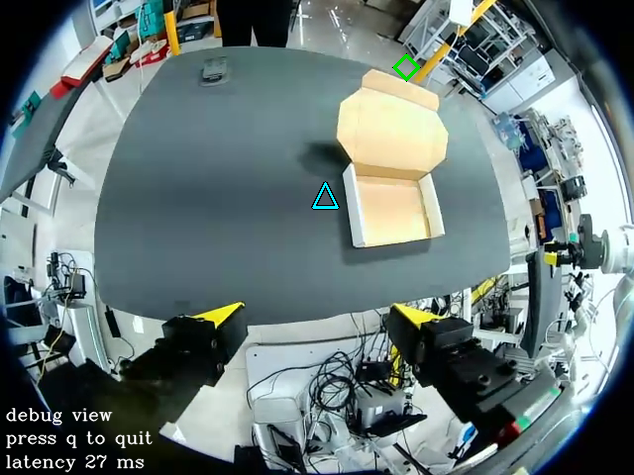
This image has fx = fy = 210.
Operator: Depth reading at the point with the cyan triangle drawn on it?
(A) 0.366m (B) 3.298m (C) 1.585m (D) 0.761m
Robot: (A) 0.366m
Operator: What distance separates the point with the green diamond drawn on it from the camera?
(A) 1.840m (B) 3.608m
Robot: (A) 1.840m
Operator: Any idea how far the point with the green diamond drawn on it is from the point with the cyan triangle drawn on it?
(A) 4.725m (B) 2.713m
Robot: (B) 2.713m
